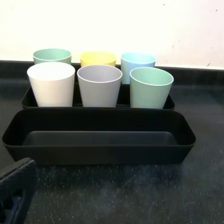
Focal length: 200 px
<question>How far from the camera would you say the black tray @ (98, 146) is? Roughly is fine. Spell it out.</question>
<answer>Twenty-seven centimetres</answer>
<question>How far away does point (38, 149) sit from the point where this was shot? Roughly is fine. Spell it out.</question>
<answer>Twenty-seven centimetres</answer>
<question>From the camera's point of view, is point (199, 213) or point (87, 89) farther away?</question>
<answer>Point (87, 89)</answer>
<question>At what distance from the camera does point (131, 167) appear? Roughly is fine. Spell it out.</question>
<answer>Twenty-nine centimetres</answer>
